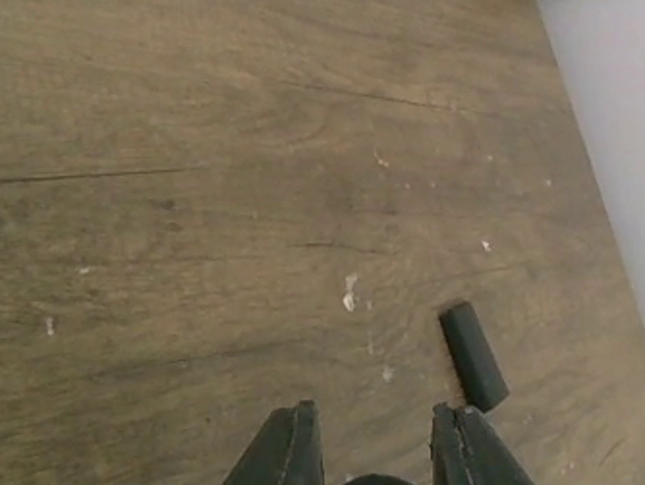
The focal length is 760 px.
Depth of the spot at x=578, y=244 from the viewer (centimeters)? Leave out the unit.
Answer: 68.2
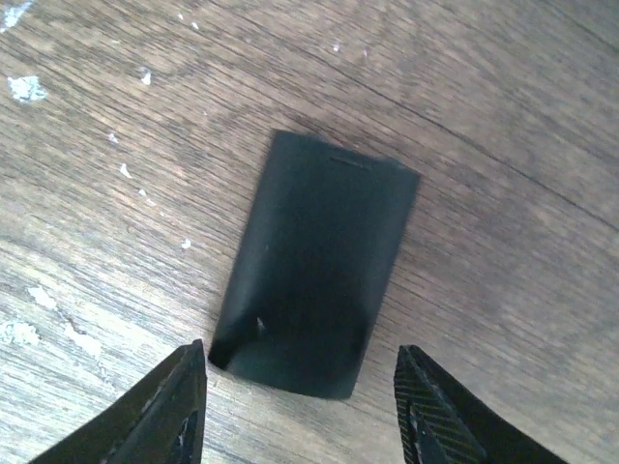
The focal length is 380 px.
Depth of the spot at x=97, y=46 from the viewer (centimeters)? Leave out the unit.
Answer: 9.6
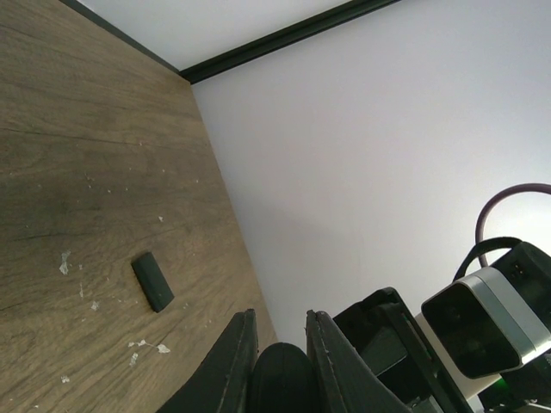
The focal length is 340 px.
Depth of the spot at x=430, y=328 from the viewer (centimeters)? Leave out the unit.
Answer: 19.9
